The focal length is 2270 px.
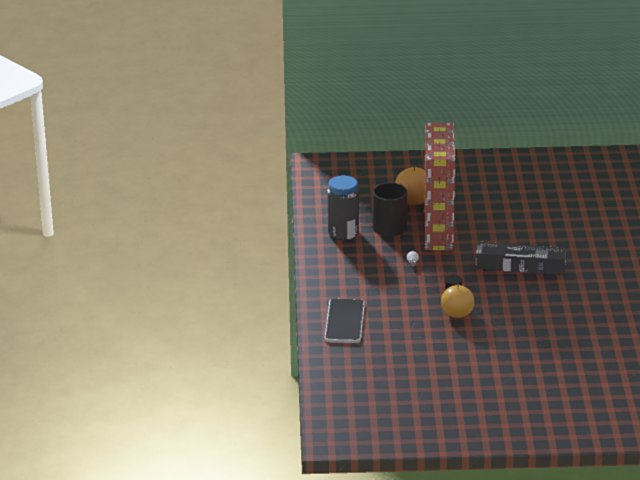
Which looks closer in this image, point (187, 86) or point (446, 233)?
point (446, 233)

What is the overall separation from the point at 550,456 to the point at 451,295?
47.9 centimetres

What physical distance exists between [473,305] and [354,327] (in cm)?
24.1

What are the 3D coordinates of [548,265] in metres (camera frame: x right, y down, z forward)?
(0.465, 0.052, 4.618)

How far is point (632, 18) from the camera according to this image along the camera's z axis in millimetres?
4980

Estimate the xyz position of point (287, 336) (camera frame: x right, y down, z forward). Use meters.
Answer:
(-0.080, 0.238, 5.602)

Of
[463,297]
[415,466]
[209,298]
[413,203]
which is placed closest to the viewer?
[415,466]

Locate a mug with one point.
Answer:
[389, 209]

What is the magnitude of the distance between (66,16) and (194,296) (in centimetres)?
168.9

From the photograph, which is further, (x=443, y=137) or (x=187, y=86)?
(x=187, y=86)

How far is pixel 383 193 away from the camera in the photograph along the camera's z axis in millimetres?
4784

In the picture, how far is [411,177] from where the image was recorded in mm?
4828

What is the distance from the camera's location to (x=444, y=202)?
4.65 meters

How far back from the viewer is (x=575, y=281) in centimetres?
460.5

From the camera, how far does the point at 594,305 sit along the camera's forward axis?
4.53 meters

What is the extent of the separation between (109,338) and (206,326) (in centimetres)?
24.3

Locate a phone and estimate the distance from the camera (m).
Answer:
[344, 321], 4.477 m

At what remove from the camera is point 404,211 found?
474.7 centimetres

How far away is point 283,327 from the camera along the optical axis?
563.6cm
